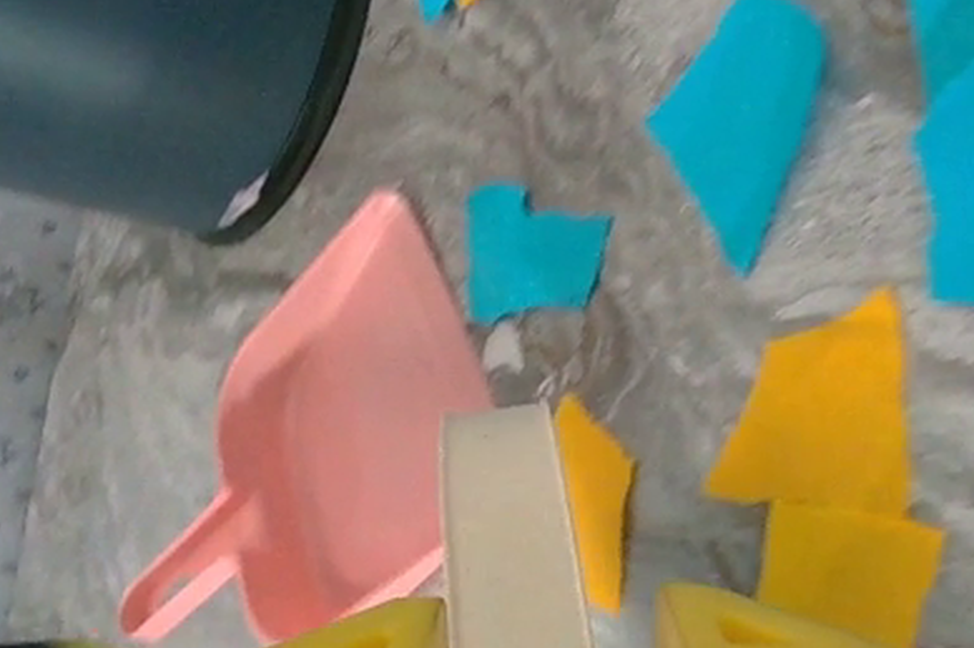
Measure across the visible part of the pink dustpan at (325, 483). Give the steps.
True size ≈ 15.4 cm
Edge pixels: (258, 632), (431, 253)
Size in the image = √((431 − 258)² + (632 − 253)²) = 417 px
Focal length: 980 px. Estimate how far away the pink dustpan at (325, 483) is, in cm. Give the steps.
Distance from the camera = focal length × true size / size in the image = 980 × 15.4 / 417 = 36.2 cm
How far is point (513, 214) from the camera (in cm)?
33.7
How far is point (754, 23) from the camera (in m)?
0.270
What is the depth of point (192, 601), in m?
0.389
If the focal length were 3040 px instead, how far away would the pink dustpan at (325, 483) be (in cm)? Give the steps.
Distance from the camera = focal length × true size / size in the image = 3040 × 15.4 / 417 = 112.3 cm
